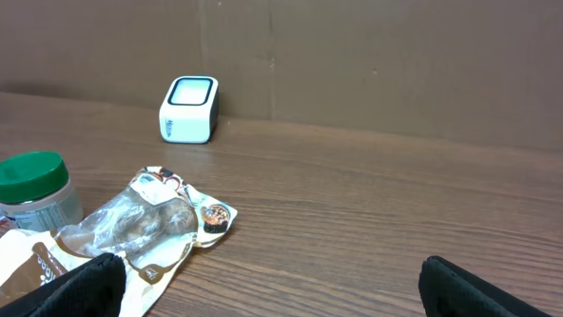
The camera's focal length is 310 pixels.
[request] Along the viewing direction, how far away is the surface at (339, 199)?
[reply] Maybe 41.7 centimetres.
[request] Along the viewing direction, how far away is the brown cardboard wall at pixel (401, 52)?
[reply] Maybe 53.1 centimetres.
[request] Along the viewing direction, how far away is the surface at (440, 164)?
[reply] Maybe 50.7 centimetres.
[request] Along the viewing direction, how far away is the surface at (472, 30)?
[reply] Maybe 49.2 centimetres.
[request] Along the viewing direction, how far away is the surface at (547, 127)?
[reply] Maybe 53.3 centimetres.
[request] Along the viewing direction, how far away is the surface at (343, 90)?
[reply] Maybe 58.6 centimetres.
